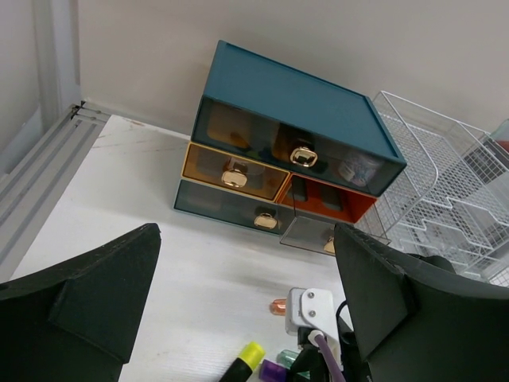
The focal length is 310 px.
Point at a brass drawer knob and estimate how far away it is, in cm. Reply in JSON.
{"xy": [303, 157], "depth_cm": 46.3}
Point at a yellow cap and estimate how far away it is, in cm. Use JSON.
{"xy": [253, 353], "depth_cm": 41.1}
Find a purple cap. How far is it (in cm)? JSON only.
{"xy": [267, 370], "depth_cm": 40.7}
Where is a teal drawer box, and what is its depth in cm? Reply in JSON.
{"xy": [266, 111], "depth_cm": 43.7}
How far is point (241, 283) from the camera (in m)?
0.50
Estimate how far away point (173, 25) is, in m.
0.60
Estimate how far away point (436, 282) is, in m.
0.07
